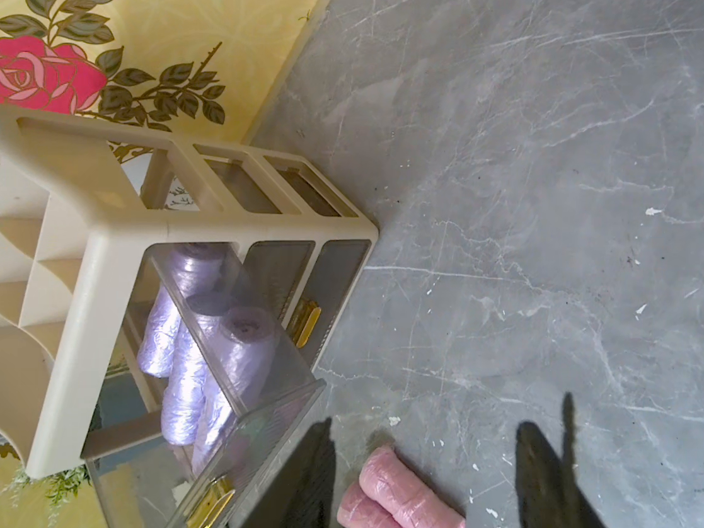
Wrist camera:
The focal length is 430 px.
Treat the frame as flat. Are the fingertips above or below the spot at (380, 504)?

above

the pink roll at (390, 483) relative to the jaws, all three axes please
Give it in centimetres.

left by 2.5 centimeters; down by 31.2 centimeters; forward by 18.7 centimeters

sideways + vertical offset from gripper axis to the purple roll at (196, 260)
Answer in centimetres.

left by 15.8 centimeters; down by 8.2 centimeters

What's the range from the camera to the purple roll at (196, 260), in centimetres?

about 30.5 centimeters

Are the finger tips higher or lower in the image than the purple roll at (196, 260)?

lower

